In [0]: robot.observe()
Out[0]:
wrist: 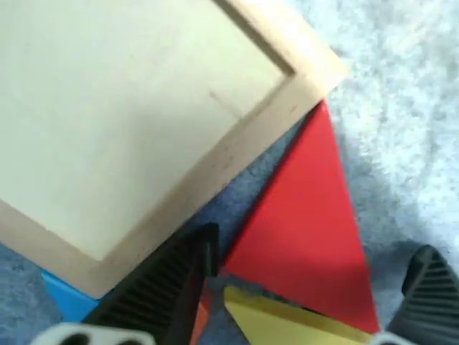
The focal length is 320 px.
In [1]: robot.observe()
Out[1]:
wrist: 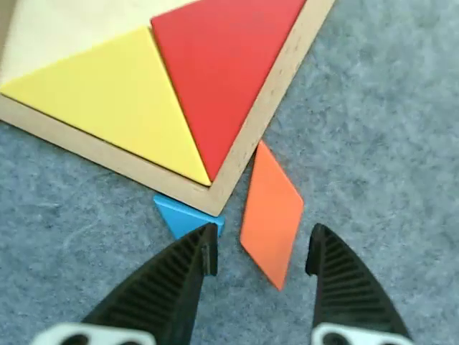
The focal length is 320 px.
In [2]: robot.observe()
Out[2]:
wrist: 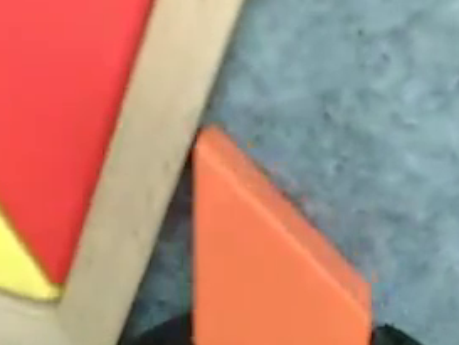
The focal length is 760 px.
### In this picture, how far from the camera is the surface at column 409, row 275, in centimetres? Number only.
11.1

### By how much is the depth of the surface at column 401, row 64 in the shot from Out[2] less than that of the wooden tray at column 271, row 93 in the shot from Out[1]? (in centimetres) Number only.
3.1

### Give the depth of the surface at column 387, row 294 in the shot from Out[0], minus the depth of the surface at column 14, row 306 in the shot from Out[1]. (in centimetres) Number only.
-4.8

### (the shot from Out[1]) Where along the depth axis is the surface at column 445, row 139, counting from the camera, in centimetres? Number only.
14.3

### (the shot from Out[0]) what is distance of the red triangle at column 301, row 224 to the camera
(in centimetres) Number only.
10.6

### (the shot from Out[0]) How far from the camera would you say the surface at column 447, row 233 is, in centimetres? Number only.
11.2

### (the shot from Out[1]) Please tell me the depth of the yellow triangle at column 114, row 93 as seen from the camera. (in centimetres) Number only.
13.0

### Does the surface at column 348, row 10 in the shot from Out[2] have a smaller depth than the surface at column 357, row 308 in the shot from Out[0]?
Yes.

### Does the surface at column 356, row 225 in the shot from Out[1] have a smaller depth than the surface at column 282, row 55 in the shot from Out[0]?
No.

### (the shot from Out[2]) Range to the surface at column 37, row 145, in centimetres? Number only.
10.2

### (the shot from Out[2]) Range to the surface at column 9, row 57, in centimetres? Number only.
9.7

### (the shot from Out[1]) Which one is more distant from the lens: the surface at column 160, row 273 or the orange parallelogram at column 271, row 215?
orange parallelogram at column 271, row 215

